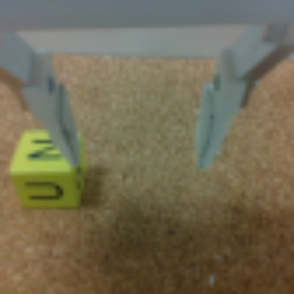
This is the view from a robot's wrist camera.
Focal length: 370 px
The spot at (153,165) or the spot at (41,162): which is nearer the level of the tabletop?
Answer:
the spot at (153,165)
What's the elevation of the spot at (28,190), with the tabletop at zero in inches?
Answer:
approx. 0.7 in
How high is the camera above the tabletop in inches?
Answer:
approx. 7.5 in
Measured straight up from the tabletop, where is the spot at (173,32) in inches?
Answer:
approx. 0.9 in
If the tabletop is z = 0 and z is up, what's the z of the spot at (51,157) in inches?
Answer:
approx. 1.4 in
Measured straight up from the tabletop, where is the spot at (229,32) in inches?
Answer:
approx. 0.9 in
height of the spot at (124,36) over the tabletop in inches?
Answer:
approx. 0.7 in
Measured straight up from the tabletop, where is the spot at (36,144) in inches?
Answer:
approx. 1.4 in
